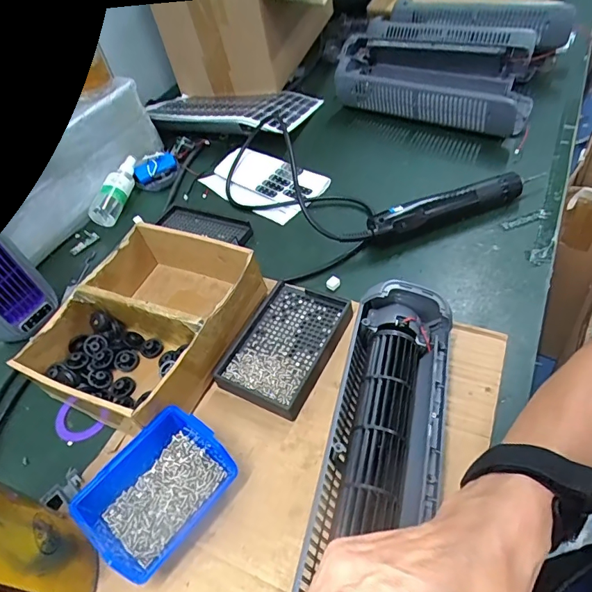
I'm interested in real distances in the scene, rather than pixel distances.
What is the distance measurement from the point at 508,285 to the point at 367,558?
37.2cm

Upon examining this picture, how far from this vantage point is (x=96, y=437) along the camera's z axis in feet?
1.419

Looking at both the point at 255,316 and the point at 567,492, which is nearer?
the point at 567,492

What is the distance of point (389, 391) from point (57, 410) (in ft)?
1.138

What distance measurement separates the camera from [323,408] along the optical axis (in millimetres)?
410

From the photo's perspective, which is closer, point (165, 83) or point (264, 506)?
point (264, 506)

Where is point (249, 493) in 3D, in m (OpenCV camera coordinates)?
(-0.039, 0.166, 0.369)

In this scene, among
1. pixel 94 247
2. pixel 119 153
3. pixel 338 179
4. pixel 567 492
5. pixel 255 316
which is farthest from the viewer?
pixel 338 179

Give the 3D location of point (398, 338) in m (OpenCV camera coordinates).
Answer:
(0.088, 0.037, 0.380)

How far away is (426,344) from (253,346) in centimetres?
17.1

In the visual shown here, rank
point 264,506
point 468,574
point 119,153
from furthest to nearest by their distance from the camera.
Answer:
1. point 119,153
2. point 264,506
3. point 468,574

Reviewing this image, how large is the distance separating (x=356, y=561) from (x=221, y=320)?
270 mm

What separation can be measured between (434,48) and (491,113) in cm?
26.1

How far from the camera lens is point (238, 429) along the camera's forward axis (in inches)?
16.14

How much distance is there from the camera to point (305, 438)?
1.295ft

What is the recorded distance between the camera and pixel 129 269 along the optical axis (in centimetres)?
53.2

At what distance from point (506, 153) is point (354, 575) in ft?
2.092

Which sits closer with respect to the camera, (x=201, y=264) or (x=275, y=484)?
(x=275, y=484)

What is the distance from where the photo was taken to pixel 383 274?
0.516 m

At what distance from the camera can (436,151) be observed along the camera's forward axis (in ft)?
2.251

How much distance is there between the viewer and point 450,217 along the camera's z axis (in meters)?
0.542

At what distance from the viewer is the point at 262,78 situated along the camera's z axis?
2.786 feet

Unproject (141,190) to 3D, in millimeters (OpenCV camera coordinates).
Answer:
(-250, -170, 712)
